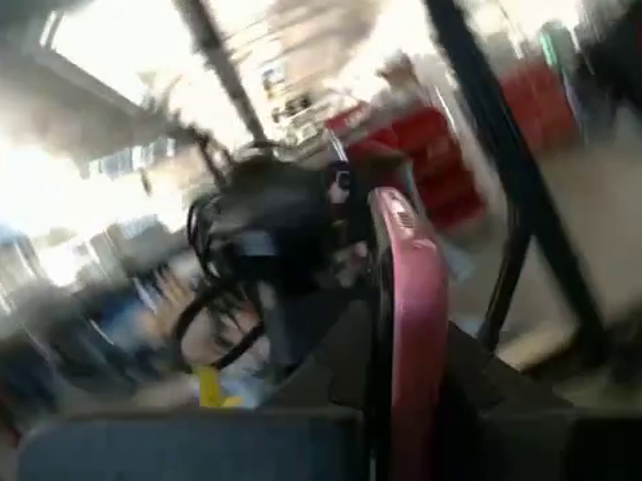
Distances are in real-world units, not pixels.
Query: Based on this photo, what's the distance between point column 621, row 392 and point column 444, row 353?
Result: about 0.55 m
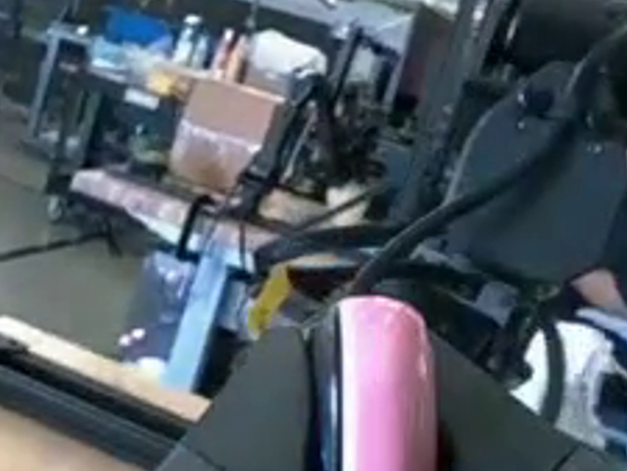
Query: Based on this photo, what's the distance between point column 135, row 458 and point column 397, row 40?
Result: about 3.01 m
